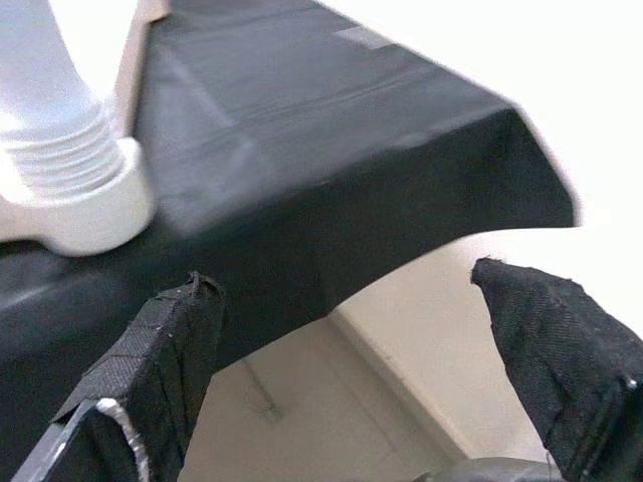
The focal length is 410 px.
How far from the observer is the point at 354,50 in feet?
1.49

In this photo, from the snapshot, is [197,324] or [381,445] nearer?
[197,324]

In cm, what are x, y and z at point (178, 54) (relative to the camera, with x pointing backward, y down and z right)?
(-45.6, -21.1, -16.5)

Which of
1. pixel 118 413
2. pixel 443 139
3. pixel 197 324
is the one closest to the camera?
pixel 118 413

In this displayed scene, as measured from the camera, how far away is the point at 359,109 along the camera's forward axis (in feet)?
1.15

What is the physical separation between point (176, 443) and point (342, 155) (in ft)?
0.84

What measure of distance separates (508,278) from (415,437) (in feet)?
3.01

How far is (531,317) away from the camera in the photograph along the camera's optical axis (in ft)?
0.27

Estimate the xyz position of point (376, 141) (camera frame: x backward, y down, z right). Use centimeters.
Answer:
(-31.7, -7.9, 3.9)

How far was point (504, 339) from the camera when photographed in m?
0.09

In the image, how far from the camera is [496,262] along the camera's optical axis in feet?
0.34

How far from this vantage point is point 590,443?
0.07 meters

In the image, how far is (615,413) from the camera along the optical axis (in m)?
0.06

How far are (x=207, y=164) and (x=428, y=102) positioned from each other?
19.8cm

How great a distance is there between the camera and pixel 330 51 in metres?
0.46

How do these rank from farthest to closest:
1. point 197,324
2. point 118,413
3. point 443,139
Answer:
1. point 443,139
2. point 197,324
3. point 118,413

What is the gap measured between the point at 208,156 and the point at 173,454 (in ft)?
0.85

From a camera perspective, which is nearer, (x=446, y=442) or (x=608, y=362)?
(x=608, y=362)

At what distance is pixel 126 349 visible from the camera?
2.69 inches

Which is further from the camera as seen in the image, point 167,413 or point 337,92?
point 337,92

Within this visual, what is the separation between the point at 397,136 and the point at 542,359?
26.4 centimetres

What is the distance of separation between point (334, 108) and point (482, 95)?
0.445ft

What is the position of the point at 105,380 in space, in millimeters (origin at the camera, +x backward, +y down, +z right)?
(-63, 21, -34)
